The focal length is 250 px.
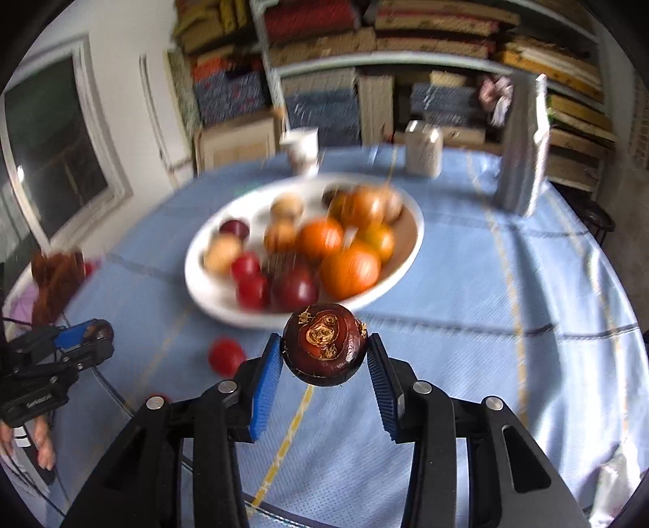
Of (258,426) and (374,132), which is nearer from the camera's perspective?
(258,426)

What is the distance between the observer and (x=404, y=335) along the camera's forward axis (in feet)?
0.603

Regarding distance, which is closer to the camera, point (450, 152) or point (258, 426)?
point (258, 426)

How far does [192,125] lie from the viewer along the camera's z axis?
125.7cm

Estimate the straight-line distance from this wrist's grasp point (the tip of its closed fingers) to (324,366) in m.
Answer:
0.025

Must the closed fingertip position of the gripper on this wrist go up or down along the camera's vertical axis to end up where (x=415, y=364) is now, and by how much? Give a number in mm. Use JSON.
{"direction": "down", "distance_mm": 26}

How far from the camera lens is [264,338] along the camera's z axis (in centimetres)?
20.1

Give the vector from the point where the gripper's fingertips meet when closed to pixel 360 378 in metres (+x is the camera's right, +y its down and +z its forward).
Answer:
(0.023, 0.035, 0.036)

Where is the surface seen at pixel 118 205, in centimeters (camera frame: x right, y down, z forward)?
(-113.2, -39.1, 96.9)

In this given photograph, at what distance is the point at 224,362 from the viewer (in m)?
0.162

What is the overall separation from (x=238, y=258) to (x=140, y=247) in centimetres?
30.7

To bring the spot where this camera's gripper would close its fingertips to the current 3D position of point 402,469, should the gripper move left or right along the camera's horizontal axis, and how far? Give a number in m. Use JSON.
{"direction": "right", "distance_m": 0.045}

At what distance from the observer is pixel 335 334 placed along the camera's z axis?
4.38 inches

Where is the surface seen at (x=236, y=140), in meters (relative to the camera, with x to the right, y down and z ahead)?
(-0.512, -0.776, 1.203)

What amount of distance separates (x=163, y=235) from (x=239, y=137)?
109.0 centimetres

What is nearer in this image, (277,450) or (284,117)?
(277,450)

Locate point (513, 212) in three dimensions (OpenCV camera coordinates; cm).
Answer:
(27.0, -9.3, 27.8)

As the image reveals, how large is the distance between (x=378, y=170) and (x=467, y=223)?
216mm

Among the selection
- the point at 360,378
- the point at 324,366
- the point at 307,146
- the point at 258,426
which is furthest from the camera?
the point at 307,146

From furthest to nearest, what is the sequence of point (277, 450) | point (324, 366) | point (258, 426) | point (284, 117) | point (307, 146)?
point (284, 117) → point (307, 146) → point (277, 450) → point (324, 366) → point (258, 426)

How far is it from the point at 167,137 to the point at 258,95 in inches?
24.18

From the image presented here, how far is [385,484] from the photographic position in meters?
0.107

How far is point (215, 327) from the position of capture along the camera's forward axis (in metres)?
0.217

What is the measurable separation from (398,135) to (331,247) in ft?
3.838

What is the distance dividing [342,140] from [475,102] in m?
0.741

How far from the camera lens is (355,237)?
22.0cm

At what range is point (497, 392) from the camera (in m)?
0.132
